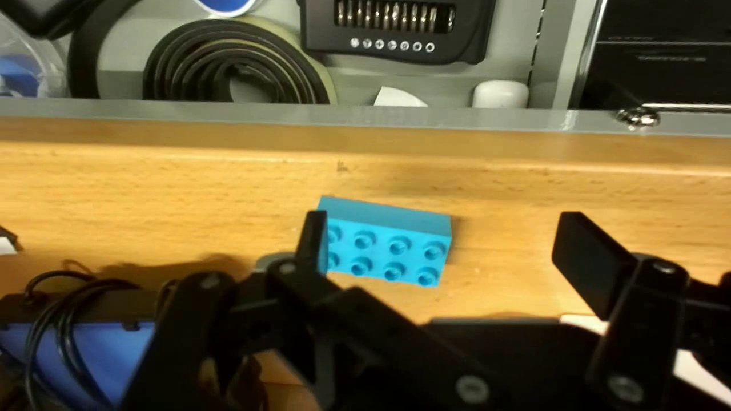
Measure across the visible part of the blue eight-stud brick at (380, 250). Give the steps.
True size ≈ 3.6 cm
Opposite edges: (376, 278), (387, 205)
Size in the image = √((387 - 376)² + (278 - 205)²) = 74 px
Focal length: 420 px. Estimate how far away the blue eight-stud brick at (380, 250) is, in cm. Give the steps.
Distance from the camera = focal length · true size / size in the image = 420 · 3.6 / 74 = 20.4 cm
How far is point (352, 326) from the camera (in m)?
0.08
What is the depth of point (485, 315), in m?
0.24
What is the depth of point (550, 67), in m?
0.30
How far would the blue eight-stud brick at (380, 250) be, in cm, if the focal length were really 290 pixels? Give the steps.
Distance from the camera = focal length · true size / size in the image = 290 · 3.6 / 74 = 14.1 cm
